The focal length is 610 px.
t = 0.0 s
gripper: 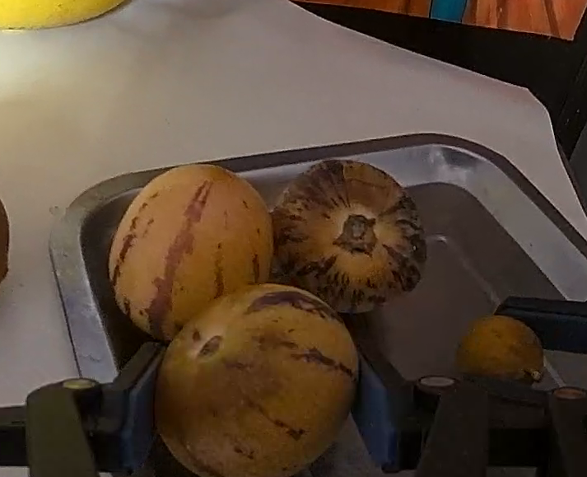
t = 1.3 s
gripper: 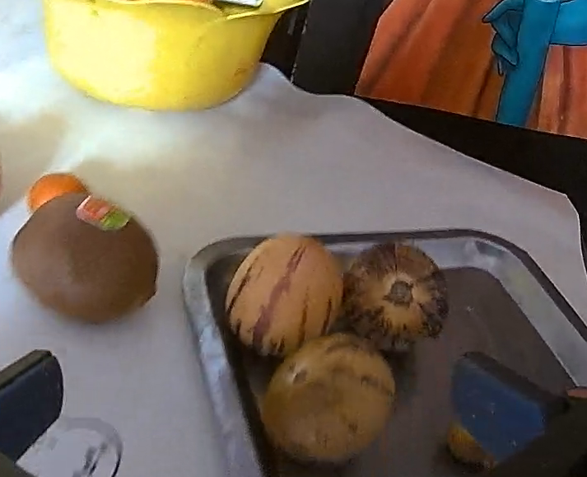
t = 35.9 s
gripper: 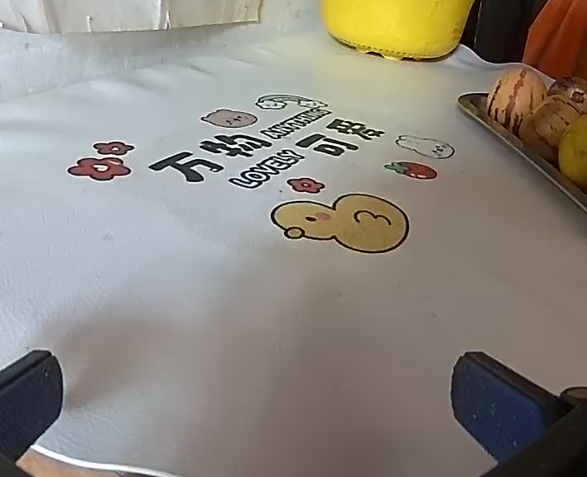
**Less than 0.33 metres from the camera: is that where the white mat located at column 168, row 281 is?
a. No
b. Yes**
b

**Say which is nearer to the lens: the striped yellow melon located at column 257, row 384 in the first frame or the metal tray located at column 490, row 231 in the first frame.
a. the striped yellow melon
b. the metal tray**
a

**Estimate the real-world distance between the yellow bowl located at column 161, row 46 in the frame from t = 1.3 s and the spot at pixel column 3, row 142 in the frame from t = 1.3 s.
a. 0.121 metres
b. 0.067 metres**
a

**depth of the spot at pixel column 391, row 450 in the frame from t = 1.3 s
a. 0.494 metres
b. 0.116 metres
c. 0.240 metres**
c

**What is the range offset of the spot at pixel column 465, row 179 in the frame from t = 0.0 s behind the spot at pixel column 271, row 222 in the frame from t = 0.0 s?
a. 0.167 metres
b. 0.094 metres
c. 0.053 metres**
b

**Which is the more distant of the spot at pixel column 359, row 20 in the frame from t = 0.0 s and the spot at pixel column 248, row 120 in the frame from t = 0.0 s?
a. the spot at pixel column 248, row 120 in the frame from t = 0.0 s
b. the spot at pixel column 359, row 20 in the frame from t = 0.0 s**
b

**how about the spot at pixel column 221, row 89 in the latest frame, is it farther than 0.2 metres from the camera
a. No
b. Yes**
b

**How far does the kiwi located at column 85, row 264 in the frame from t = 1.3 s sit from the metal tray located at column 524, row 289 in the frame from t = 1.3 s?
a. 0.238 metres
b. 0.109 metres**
a

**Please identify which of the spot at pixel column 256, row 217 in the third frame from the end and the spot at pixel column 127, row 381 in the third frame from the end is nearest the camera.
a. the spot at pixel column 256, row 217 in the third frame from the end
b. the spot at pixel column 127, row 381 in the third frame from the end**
b

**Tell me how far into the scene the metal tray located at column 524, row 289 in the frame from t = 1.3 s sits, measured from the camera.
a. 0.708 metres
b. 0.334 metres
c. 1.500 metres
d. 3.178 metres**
b

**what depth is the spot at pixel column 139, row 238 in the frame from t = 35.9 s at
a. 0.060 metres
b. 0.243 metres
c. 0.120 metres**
b

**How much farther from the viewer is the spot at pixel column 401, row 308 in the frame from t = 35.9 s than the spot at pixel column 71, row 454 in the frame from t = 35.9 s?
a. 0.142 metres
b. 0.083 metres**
b

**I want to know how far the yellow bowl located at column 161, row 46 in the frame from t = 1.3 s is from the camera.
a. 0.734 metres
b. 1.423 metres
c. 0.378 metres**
c

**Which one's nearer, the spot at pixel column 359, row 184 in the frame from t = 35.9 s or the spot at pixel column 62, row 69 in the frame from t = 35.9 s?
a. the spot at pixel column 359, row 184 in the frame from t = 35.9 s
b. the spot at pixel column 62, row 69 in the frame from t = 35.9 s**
a

